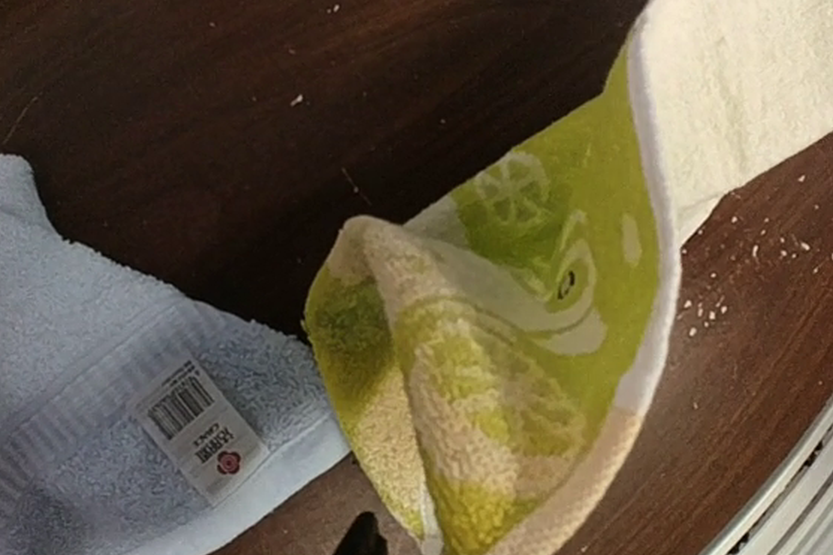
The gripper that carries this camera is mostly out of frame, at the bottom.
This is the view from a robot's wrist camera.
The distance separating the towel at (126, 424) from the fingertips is 117 millimeters.
